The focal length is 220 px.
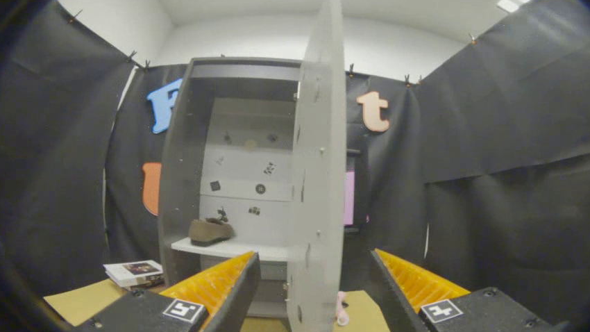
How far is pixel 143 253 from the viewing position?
93.5cm

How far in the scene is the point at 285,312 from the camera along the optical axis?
541 millimetres

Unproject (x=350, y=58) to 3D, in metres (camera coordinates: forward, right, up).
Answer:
(1.517, 0.421, 0.963)

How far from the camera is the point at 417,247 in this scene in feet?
3.501

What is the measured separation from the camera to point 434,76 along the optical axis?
42.19 inches

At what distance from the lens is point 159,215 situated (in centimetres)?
53.7

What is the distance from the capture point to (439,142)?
41.66 inches

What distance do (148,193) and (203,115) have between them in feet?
2.067

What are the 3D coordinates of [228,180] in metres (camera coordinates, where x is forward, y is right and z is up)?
(0.850, -0.264, -0.067)

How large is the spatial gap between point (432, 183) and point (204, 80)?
4.152ft

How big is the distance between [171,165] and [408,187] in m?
1.165

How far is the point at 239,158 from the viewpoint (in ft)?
2.872

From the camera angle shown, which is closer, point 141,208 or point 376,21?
point 141,208

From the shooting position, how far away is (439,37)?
1.684 metres

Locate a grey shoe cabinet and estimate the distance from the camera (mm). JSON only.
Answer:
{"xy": [235, 177], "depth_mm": 857}

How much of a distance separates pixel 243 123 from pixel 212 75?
1.049 feet

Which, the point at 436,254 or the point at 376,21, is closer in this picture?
the point at 436,254

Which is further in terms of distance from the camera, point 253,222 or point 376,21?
point 376,21
